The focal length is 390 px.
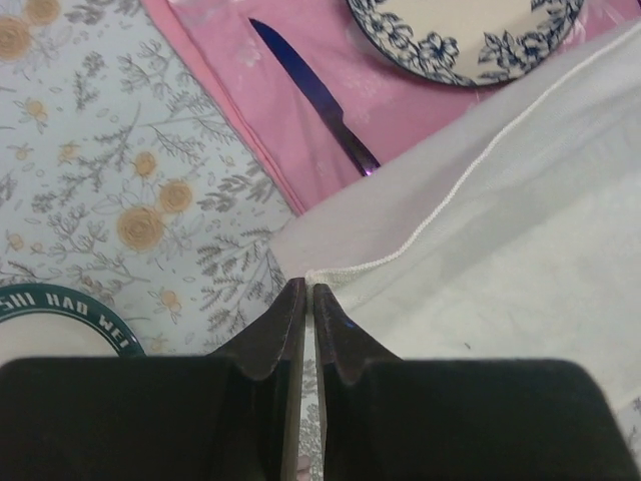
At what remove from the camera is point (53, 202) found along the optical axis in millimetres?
337

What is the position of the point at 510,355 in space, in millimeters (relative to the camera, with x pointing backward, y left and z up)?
(-350, -178, -100)

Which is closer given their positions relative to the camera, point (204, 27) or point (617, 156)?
point (204, 27)

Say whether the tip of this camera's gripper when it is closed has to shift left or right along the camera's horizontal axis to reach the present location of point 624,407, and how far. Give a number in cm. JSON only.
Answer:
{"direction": "right", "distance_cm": 2.7}

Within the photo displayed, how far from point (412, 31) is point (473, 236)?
189 millimetres

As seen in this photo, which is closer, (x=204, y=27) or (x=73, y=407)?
(x=73, y=407)

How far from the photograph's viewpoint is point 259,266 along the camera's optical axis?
13.52 inches

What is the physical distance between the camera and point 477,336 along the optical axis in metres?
0.349

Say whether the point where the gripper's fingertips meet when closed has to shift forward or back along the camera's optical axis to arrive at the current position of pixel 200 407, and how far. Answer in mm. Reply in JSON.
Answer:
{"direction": "back", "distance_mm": 111}

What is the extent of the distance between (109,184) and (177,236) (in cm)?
7.5

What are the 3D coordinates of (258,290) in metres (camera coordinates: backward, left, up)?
(-0.343, 0.047, -0.040)

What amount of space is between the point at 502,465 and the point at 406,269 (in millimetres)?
316

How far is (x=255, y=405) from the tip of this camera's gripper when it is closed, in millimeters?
99

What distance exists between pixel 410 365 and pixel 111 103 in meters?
0.381

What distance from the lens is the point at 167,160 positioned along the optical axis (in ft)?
1.120

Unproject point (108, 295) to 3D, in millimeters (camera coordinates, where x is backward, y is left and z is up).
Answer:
(-337, 176, -44)

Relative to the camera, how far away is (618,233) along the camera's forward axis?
35.7cm

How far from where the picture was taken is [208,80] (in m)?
0.338

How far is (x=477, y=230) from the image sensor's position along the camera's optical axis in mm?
349

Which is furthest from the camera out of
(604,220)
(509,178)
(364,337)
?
(604,220)

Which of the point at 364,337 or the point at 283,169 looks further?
the point at 283,169

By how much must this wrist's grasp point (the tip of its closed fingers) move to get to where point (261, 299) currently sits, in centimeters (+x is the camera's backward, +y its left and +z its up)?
(-19.3, 4.3, -3.0)

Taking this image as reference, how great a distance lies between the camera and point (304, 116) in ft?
1.115

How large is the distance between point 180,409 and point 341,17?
38.0 centimetres

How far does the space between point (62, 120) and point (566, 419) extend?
40.7 cm

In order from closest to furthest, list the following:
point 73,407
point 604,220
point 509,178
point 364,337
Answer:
point 73,407 < point 364,337 < point 509,178 < point 604,220

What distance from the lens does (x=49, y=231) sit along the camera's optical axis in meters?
0.336
